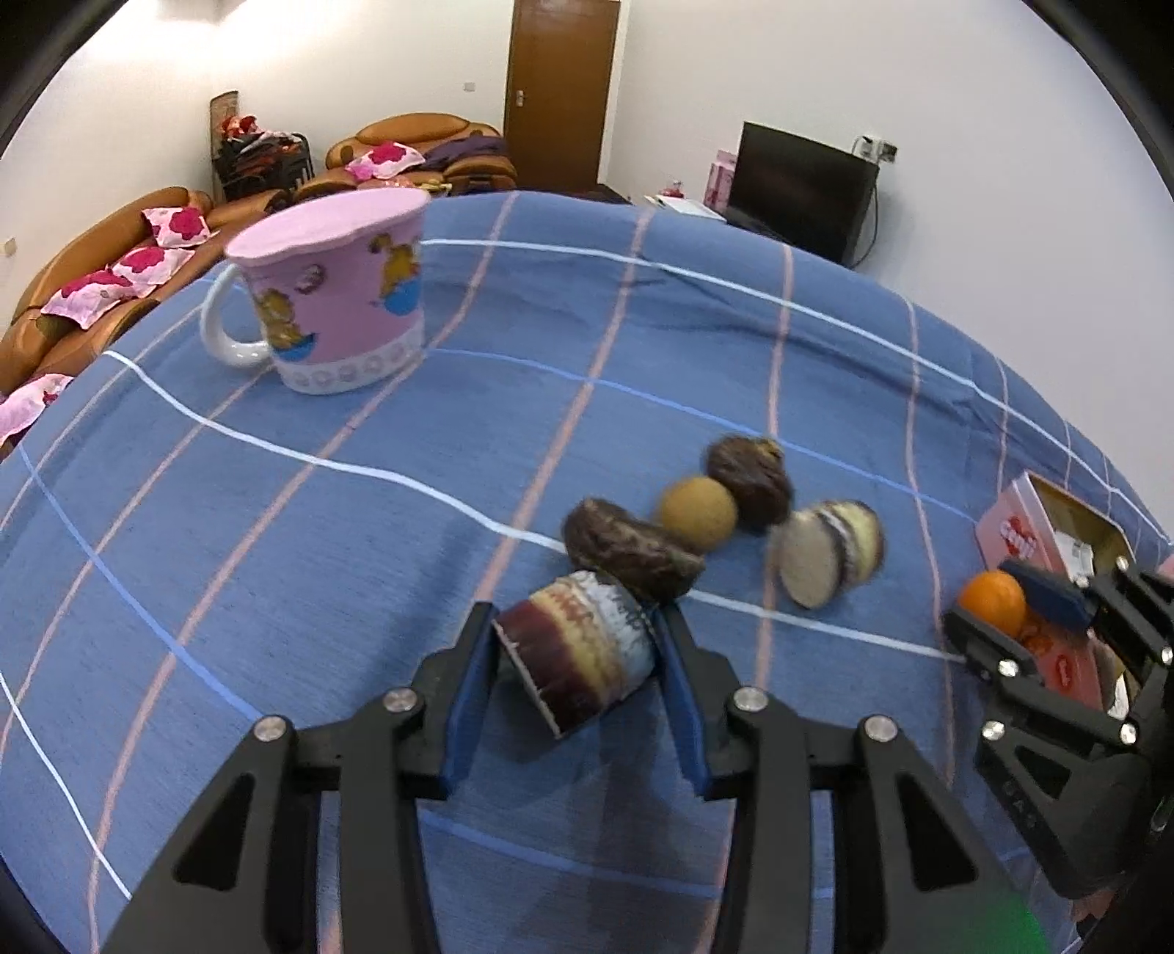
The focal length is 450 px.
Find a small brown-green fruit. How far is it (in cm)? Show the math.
Pixel: (698, 511)
Opposite edges: (670, 487), (729, 537)
Size in pixels = sqrt((729 - 670)^2 + (537 - 487)^2) = 77 px
Actual size ≈ 2.6 cm
Depth = focal length * actual size / size in pixels = 450 * 2.6 / 77 = 15.2 cm
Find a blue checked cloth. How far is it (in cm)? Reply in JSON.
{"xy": [221, 548], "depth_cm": 12.7}
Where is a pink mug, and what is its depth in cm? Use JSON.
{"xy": [328, 269], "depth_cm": 14.5}
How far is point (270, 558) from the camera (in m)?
0.13
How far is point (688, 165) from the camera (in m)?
2.12
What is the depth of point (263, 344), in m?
0.19
